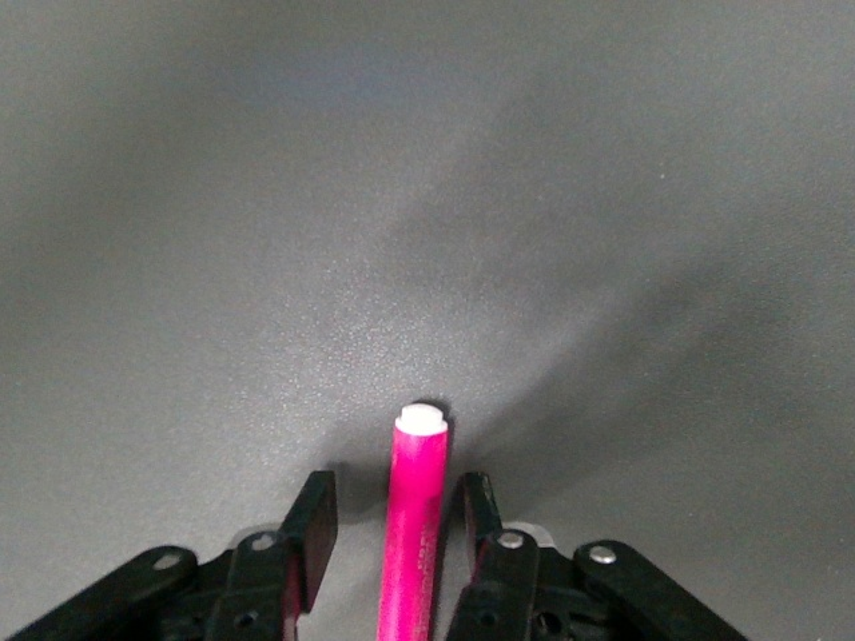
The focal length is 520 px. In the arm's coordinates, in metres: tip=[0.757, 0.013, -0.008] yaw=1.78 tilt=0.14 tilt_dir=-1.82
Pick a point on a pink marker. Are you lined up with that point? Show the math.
Pink marker: pixel (420, 437)
Spot straight below the gripper: (399, 521)
Offset right in the picture: about 0.011 m
Offset up in the picture: about 0.032 m
Picture right, in the arm's axes = (cos(yaw), sin(yaw)) = (cos(1.78), sin(1.78)) = (-0.208, 0.978)
Picture up, in the arm's axes = (-sin(yaw), cos(yaw)) = (-0.978, -0.208)
Move = offset right * picture right + offset up * picture up = 0.011 * (-0.208, 0.978) + 0.032 * (-0.978, -0.208) = (-0.034, 0.004) m
Target = tip + move = (0.757, 0.013) + (-0.034, 0.004) = (0.723, 0.017) m
Length of the move = sqrt((-0.034)^2 + 0.004^2) = 0.034 m
Lined up (within 0.02 m)? 0.034 >= 0.02, so no
